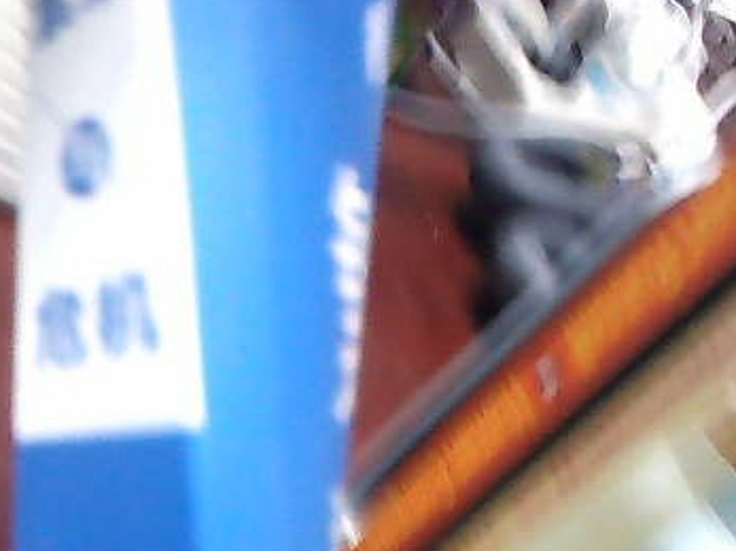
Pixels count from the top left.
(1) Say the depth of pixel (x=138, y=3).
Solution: 6.9 centimeters.
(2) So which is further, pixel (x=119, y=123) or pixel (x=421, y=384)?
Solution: Pixel (x=421, y=384).
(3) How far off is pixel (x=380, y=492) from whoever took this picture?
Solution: 32.8 centimeters.
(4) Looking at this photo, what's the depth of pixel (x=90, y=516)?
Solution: 6.6 centimeters.
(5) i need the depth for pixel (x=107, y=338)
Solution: 6.7 centimeters.
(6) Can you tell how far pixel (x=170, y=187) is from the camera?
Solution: 6.7 centimeters.
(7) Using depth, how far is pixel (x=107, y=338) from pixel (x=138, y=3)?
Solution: 2.4 centimeters.
